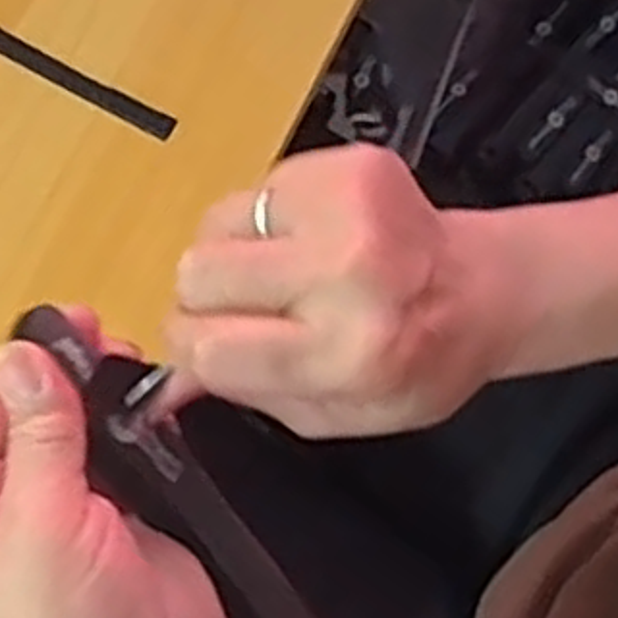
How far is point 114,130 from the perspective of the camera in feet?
1.473

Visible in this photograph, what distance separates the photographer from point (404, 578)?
505 millimetres

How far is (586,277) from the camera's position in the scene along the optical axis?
382mm

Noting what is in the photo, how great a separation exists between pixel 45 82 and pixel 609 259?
8.91 inches

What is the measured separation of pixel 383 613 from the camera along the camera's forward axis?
499 millimetres

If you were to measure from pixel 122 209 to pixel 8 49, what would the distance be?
0.269 ft

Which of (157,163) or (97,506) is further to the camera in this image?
(157,163)

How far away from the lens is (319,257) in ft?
1.034

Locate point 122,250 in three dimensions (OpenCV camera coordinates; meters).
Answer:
(-0.072, -0.023, 0.444)

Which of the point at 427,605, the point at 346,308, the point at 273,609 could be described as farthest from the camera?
the point at 427,605

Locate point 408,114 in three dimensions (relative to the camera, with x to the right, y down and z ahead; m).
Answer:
(0.091, -0.177, 1.046)

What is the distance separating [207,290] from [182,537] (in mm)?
81

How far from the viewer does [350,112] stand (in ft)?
3.381

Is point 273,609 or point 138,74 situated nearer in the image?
point 273,609

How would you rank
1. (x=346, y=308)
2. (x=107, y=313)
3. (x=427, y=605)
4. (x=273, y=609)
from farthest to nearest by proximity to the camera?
(x=427, y=605)
(x=107, y=313)
(x=273, y=609)
(x=346, y=308)

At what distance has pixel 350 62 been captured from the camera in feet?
3.372

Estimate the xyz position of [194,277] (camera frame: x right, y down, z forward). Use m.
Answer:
(-0.032, -0.009, 0.327)

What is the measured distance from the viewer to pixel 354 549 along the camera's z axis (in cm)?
50.5

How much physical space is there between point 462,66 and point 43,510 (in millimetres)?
777

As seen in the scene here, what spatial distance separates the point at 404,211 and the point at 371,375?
0.176ft

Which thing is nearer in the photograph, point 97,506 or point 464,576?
point 97,506

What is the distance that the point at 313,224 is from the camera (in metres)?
0.320

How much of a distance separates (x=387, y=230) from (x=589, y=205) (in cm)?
10.5
